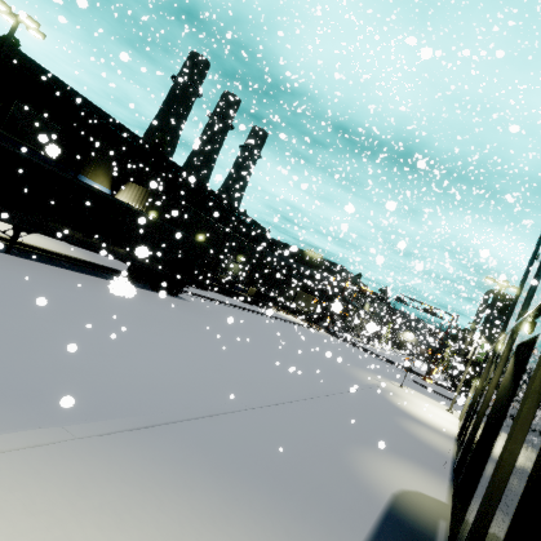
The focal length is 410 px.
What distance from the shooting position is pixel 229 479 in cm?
646

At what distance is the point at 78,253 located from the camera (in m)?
25.8

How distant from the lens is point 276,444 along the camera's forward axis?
8.67 m

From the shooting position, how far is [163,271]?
84.2 ft

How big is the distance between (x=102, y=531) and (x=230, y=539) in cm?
151

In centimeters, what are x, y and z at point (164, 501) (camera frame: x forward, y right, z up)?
(526, -128, -287)

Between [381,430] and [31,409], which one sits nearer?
[31,409]

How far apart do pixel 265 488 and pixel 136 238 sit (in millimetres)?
18650

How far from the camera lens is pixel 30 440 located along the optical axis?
539 cm

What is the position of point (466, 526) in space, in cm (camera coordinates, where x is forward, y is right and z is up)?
(575, 288, -374)

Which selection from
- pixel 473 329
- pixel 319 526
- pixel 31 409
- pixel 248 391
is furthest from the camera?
pixel 473 329

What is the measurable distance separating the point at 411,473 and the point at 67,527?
8963 millimetres

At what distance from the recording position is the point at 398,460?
442 inches

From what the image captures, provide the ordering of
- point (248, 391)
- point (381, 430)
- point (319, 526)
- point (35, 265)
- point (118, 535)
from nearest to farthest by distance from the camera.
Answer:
point (118, 535)
point (319, 526)
point (248, 391)
point (381, 430)
point (35, 265)

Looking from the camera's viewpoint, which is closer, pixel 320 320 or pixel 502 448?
pixel 502 448

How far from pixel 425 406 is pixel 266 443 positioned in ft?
67.0

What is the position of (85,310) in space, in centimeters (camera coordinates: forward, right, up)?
(1430, -600, -133)

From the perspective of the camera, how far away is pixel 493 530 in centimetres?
502

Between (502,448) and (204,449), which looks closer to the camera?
(502,448)

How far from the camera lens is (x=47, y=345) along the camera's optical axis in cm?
974

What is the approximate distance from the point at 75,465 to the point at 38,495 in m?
0.76

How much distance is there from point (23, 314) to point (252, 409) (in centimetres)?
634

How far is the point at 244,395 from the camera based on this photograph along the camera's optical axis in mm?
12201
